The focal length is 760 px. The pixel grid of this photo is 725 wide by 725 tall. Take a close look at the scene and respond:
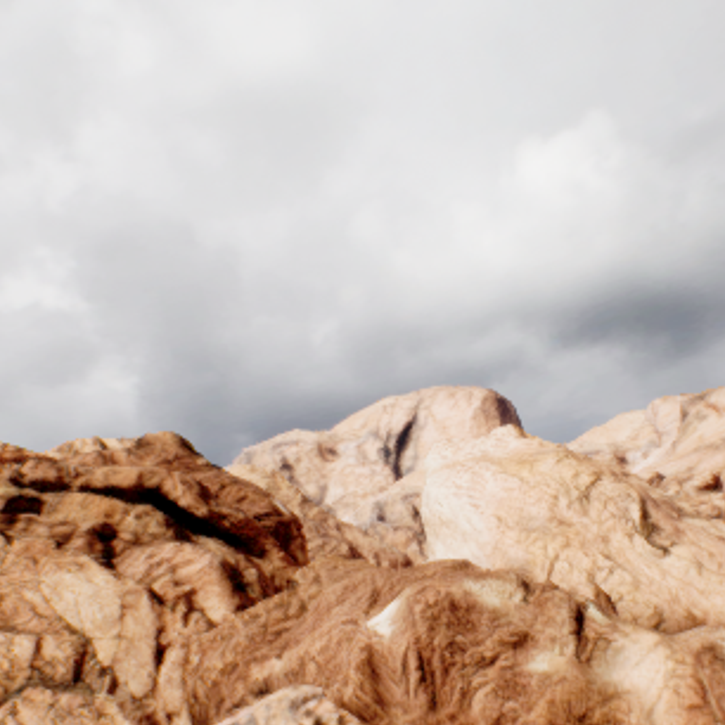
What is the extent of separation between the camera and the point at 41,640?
113 feet

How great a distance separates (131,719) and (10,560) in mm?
9612

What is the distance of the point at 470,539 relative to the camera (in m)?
39.7

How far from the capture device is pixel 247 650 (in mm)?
34356

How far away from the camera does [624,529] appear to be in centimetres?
3603

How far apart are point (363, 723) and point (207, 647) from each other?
11.3 metres

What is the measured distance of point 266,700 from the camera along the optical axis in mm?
29252

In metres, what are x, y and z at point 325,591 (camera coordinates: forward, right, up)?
(36.19, -1.58, -11.22)

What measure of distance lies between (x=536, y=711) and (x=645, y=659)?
4.97 metres

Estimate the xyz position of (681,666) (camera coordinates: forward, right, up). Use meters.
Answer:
(27.44, 12.65, -12.18)

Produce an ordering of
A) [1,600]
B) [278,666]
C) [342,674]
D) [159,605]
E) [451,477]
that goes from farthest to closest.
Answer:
1. [451,477]
2. [159,605]
3. [1,600]
4. [278,666]
5. [342,674]

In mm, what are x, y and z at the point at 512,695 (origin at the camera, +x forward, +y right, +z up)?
(27246, 5782, -12831)

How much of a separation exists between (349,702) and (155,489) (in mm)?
22214

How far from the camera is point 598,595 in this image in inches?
1300

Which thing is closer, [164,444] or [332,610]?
[332,610]

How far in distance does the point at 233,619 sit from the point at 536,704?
17199mm

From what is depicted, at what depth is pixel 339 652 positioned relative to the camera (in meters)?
29.5

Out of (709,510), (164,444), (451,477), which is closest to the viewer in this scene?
(451,477)

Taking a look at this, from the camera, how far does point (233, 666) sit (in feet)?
111

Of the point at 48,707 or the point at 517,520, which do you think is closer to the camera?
the point at 48,707

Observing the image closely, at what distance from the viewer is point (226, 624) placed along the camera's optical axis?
1504 inches

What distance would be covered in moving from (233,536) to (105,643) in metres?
13.2

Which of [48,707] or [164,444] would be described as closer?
[48,707]
